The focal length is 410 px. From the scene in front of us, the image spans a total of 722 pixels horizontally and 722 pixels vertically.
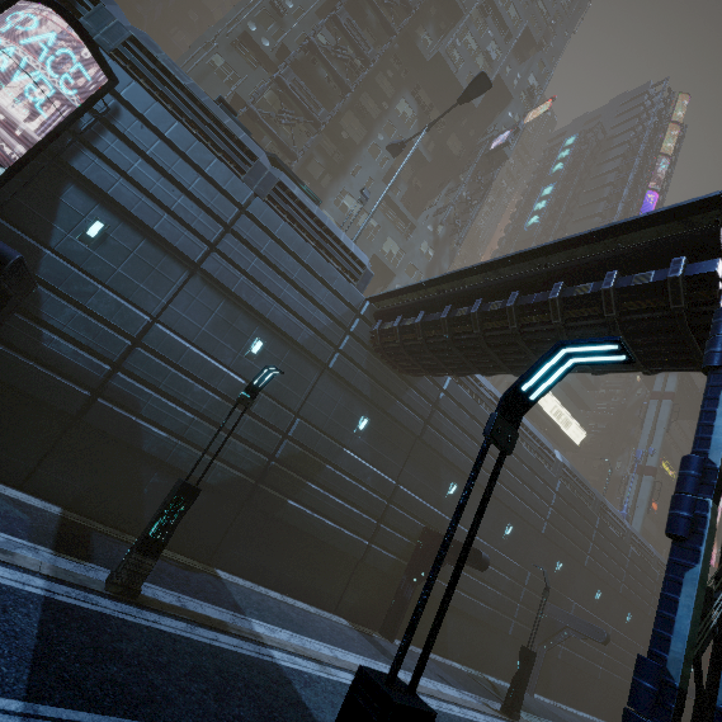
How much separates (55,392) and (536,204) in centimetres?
6566

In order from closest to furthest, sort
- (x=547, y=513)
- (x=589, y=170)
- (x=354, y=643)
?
(x=354, y=643) < (x=547, y=513) < (x=589, y=170)

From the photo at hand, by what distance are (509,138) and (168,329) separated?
36809mm

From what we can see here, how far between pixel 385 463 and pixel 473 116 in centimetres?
4155

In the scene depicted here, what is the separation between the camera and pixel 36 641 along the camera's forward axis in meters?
5.74

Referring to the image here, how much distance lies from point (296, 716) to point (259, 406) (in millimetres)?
9445

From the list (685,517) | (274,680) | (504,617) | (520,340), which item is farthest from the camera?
(504,617)

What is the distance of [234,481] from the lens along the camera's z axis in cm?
1440

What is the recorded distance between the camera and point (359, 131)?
3572cm

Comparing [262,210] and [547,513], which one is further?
[547,513]

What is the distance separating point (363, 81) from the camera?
1345 inches

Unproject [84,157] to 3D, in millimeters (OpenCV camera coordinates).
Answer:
(-8186, -5994, 12474)

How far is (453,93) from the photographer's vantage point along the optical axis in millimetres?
39532

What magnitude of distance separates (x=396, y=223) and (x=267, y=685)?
3680 centimetres

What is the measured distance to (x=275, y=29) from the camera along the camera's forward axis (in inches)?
1249

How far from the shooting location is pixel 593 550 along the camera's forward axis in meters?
27.6

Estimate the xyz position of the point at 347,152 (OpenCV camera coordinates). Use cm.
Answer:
(-114, -1767, 3525)

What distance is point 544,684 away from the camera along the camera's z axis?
24.4 meters

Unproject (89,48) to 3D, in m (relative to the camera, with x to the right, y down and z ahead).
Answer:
(-7.57, -8.70, 11.85)

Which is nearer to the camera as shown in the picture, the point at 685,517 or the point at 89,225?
the point at 685,517

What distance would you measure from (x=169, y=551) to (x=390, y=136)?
37229 millimetres

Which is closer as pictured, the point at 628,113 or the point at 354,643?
the point at 354,643

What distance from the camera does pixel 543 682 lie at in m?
24.3
